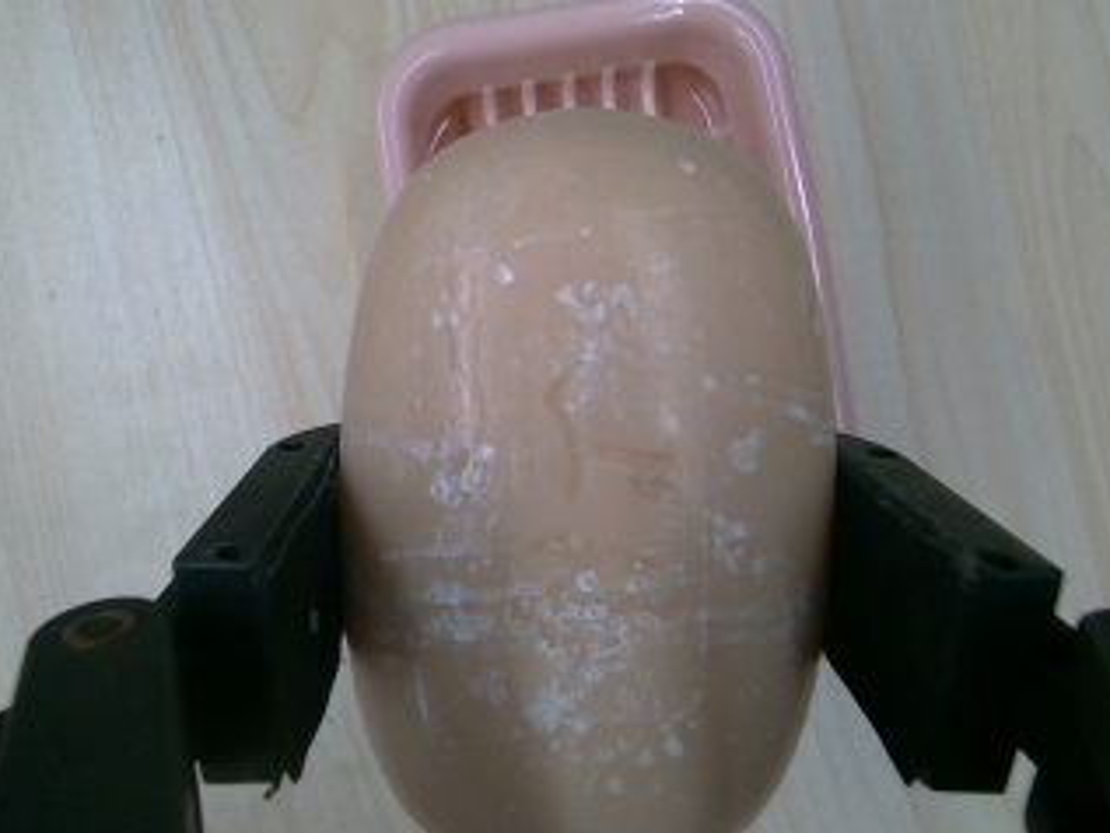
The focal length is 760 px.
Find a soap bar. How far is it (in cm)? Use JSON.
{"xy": [590, 432], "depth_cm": 6.9}
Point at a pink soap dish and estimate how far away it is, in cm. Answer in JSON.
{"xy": [677, 61], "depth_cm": 15.5}
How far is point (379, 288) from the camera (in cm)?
7.7
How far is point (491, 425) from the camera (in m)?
0.071
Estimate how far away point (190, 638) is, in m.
0.064
